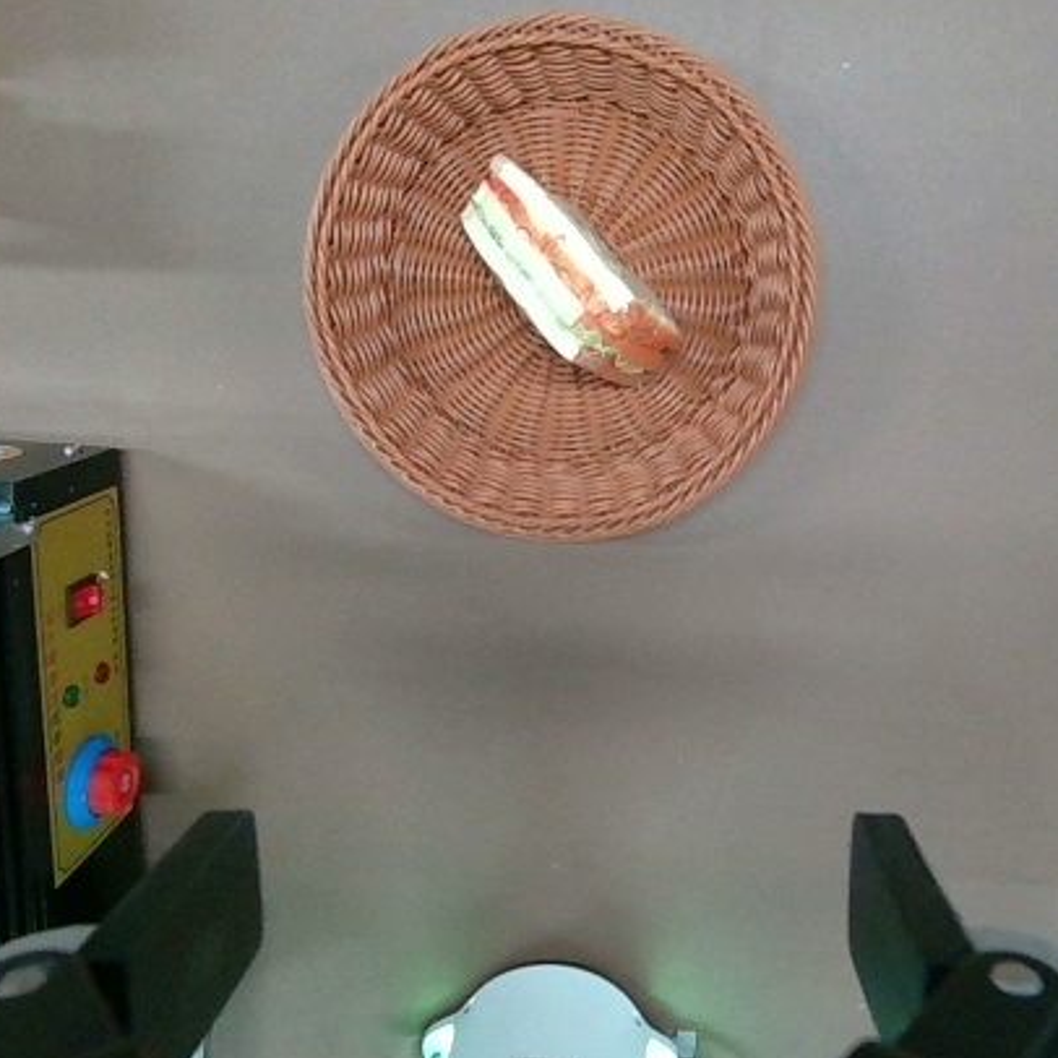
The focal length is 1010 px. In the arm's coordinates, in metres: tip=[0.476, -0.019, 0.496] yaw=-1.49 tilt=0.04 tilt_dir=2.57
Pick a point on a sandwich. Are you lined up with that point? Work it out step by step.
Sandwich: pixel (571, 272)
Going straight down, the gripper lands at: (633, 437)
Offset right in the picture ≈ -0.027 m
Offset up in the picture ≈ 0.099 m
Picture right, in the arm's axes = (cos(yaw), sin(yaw)) = (cos(-1.49), sin(-1.49)) = (0.081, -0.997)
Picture up, in the arm's axes = (-sin(yaw), cos(yaw)) = (0.997, 0.081)
Move = offset right · picture right + offset up · picture up = -0.027 · (0.081, -0.997) + 0.099 · (0.997, 0.081) = (0.097, 0.035) m
New position = tip + move = (0.476, -0.019) + (0.097, 0.035) = (0.573, 0.016) m
Distance to move = √(0.097² + 0.035²) = 0.103 m
Lined up (within 0.02 m)? 0.103 ≥ 0.02, so no
